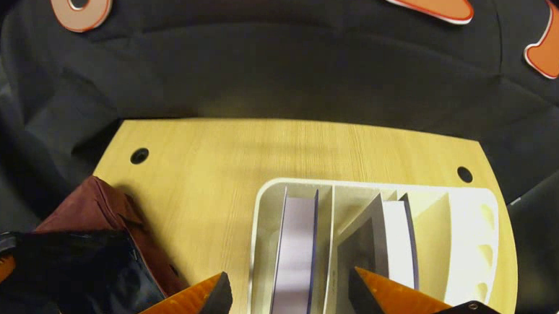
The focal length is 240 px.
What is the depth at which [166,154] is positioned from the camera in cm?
52.6

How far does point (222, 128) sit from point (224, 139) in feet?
0.138

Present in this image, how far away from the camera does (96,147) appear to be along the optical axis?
53.7 cm

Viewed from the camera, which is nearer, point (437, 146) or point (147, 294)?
point (147, 294)

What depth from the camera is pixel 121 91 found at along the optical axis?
0.459 m

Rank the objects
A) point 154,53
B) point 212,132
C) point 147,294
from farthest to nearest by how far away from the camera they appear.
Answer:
point 212,132
point 154,53
point 147,294

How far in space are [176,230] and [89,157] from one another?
1.402 feet

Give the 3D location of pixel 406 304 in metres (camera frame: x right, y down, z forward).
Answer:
(0.064, 0.082, 0.080)

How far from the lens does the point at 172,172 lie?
19.40 inches

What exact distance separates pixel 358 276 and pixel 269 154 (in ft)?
1.334

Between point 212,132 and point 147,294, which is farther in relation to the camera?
point 212,132

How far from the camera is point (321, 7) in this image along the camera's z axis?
0.249m

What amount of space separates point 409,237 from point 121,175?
61.4 centimetres

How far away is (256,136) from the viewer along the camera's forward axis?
552 mm

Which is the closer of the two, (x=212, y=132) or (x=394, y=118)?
(x=394, y=118)

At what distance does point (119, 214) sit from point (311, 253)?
0.340 metres

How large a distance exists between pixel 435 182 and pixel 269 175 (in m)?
0.399

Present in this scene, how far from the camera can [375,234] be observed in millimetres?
197

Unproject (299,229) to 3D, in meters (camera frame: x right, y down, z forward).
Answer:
(0.016, 0.066, 0.178)

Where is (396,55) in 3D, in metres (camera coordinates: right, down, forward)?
(0.188, -0.191, 0.307)

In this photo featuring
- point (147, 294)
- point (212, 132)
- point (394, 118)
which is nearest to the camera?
point (147, 294)

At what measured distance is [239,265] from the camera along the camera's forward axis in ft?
1.177

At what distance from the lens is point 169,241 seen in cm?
38.7
